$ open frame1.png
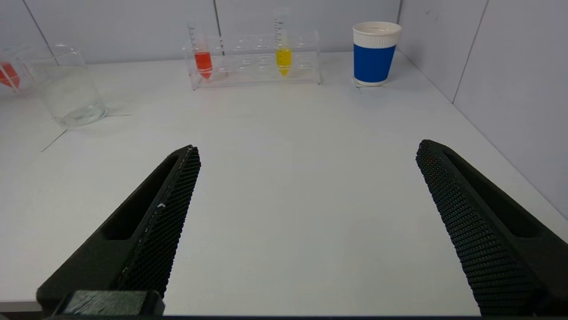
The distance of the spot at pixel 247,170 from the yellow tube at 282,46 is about 0.276 m.
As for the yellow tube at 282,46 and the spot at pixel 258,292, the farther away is the yellow tube at 282,46.
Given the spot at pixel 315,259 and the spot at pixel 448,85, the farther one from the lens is the spot at pixel 448,85.
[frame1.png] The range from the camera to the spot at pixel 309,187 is 0.311 m.
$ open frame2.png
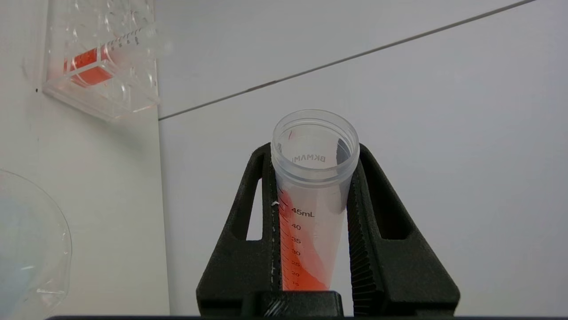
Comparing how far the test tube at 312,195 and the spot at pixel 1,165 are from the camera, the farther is the spot at pixel 1,165.
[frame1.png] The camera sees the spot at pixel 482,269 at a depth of 0.081 m.
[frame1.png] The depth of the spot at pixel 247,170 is 0.341 m.
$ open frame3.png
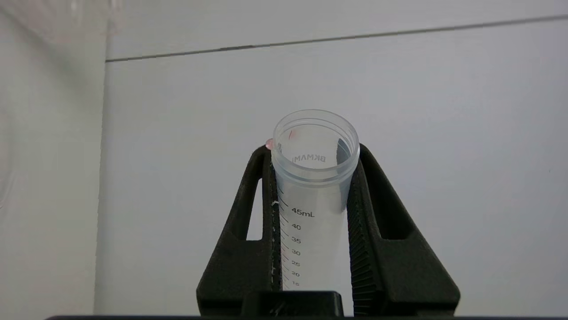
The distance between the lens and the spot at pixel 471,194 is 0.345 m.
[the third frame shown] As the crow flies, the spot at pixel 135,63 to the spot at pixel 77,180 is 0.171 m.
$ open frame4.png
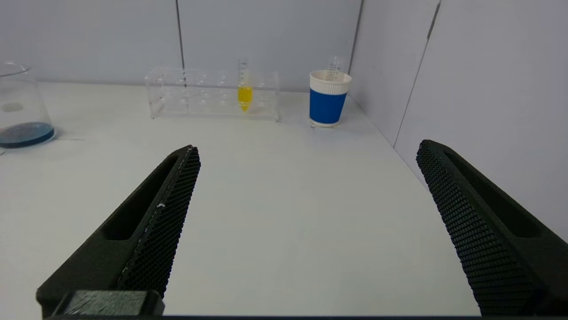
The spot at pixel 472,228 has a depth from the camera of 0.087 m.
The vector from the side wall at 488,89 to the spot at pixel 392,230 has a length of 0.182 m.
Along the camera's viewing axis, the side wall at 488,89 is 0.301 m out.
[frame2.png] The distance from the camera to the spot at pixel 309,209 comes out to 0.110 m.
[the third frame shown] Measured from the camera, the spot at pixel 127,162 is 0.347 m away.
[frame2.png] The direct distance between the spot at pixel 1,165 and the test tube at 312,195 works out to 0.263 m.
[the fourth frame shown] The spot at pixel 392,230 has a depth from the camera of 0.332 m.
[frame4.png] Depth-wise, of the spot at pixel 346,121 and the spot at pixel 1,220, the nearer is the spot at pixel 1,220.
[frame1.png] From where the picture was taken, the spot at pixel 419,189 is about 0.300 m away.
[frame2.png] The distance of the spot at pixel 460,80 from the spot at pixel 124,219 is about 0.432 m.
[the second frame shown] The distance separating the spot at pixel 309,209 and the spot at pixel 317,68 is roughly 0.336 m.
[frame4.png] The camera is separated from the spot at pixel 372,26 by 0.591 m.
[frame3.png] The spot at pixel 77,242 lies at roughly 0.285 m from the camera.
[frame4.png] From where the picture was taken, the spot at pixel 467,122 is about 0.330 m away.
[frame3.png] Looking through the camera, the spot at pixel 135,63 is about 0.379 m away.
